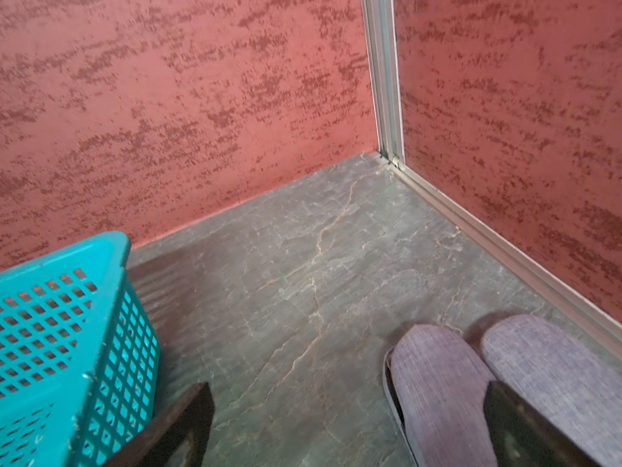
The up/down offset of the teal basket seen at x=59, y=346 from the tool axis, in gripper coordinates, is 102 millimeters down.
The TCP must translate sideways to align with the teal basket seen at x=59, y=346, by 261 millimeters to the left.
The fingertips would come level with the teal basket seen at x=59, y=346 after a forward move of 120 millimeters.
